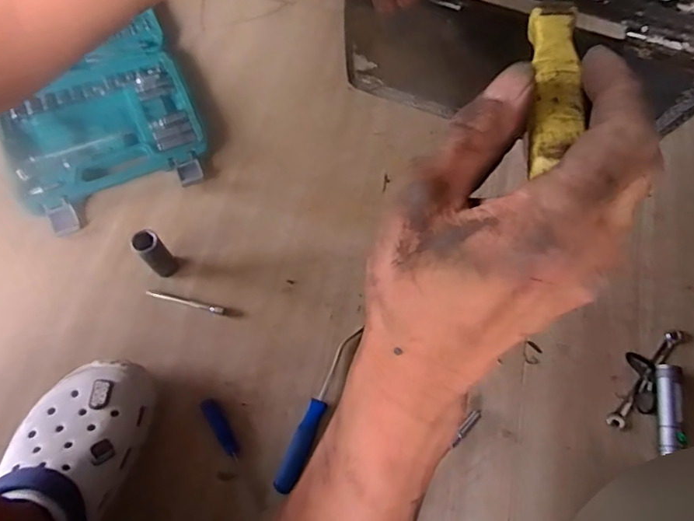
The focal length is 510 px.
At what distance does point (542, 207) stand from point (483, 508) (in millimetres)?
471

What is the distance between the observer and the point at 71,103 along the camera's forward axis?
0.713 meters

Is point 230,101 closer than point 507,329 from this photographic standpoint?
No

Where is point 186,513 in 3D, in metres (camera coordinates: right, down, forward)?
(-0.163, 0.258, 0.533)

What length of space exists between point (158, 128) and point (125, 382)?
0.334 metres

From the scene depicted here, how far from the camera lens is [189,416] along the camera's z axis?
0.581 meters

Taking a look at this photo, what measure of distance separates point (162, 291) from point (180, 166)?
0.170 m

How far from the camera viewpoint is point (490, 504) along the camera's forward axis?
0.527m

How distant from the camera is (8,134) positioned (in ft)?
2.293

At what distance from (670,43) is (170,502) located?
58.7 centimetres

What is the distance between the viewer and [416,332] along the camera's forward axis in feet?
0.615

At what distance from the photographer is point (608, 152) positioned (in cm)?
15.0

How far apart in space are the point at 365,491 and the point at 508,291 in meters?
0.098

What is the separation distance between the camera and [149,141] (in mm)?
683

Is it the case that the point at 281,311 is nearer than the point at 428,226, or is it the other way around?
the point at 428,226

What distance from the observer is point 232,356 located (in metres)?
0.604

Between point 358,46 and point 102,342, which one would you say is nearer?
point 358,46

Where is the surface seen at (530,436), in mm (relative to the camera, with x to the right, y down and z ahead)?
(205, 197, 558)

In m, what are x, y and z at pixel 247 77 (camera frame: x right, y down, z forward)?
(-0.144, -0.268, 0.759)

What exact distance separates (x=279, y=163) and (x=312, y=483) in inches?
21.53

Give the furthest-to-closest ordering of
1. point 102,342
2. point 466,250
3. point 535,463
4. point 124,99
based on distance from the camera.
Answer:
1. point 124,99
2. point 102,342
3. point 535,463
4. point 466,250

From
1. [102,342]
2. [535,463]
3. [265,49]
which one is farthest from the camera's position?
[265,49]

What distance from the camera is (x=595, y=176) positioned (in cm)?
15.1
